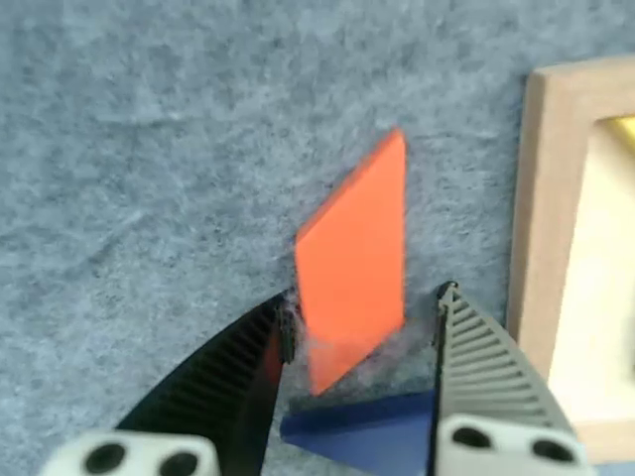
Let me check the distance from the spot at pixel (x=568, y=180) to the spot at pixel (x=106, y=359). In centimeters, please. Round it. 13 cm
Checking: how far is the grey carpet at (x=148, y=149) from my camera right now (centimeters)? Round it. 10 cm
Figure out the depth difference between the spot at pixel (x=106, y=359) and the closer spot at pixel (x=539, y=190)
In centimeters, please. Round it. 4 cm
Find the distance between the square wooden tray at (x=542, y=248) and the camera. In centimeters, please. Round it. 10 cm
